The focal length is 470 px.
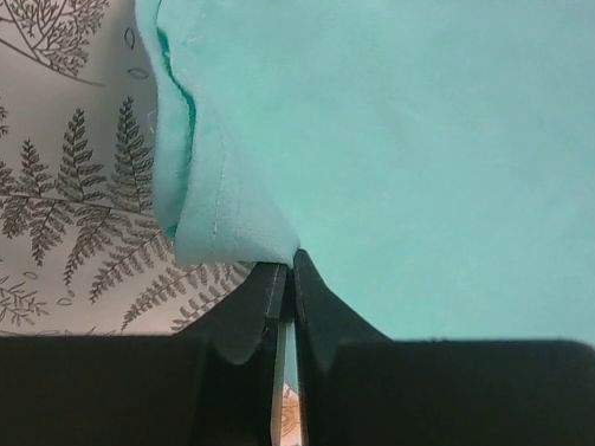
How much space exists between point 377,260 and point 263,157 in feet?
0.26

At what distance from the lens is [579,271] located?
0.918 feet

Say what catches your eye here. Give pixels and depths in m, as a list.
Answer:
- hem [212,217]: 0.141 m

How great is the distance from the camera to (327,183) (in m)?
0.20

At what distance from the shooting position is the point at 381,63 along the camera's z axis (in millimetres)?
193

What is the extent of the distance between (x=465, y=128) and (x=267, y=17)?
10.7 centimetres

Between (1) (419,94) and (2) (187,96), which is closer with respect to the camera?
(2) (187,96)

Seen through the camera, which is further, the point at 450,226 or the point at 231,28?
the point at 450,226

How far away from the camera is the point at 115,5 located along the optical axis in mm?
155

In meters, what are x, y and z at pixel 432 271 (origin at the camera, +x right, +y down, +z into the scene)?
(0.069, 0.025, 0.241)

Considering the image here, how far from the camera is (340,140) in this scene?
199 millimetres

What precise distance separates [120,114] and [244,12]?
0.194ft

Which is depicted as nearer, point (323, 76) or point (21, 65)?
point (21, 65)

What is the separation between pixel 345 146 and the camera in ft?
0.66

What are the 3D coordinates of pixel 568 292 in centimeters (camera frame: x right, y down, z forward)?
(16.4, 4.2, 28.2)

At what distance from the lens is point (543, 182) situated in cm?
24.6

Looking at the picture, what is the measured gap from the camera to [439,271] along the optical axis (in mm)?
243

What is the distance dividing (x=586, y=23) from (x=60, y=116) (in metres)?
0.24
